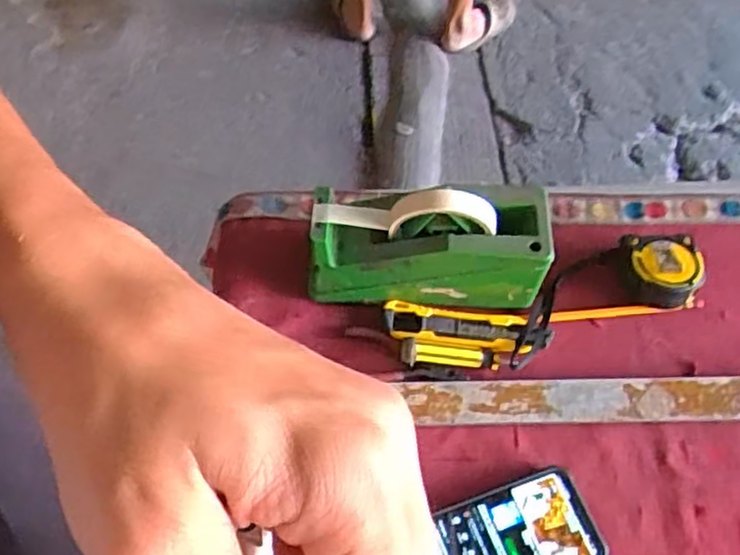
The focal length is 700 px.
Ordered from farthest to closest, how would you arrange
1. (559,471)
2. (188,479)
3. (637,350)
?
(637,350) → (559,471) → (188,479)

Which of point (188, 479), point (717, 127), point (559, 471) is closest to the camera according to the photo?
point (188, 479)

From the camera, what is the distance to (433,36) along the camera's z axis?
76.49 inches

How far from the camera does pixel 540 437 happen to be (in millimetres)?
582

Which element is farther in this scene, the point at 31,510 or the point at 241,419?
the point at 31,510

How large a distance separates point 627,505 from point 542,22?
1737mm

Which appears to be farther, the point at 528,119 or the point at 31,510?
the point at 528,119

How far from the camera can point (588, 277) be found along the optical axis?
0.65m

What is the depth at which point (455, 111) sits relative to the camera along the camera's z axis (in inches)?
71.19

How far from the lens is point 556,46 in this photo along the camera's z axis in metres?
1.96

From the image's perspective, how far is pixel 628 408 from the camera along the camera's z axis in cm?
58.8

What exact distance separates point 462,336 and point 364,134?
1288 millimetres

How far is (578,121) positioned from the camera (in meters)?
1.78

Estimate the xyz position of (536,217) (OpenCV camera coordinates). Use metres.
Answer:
(0.139, -0.050, 0.581)

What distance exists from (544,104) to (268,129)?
73.6 centimetres

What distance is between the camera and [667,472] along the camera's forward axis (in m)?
0.57

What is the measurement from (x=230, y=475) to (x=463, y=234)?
46.2cm

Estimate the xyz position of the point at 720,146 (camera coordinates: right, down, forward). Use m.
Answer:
(0.884, -0.331, 1.761)

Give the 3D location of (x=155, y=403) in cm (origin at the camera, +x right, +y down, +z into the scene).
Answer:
(-4.1, 2.4, 13.5)

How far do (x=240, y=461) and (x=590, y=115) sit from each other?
1.86 m

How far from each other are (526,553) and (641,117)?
1.56 metres

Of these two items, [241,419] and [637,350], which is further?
[637,350]

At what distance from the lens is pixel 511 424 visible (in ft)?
1.91
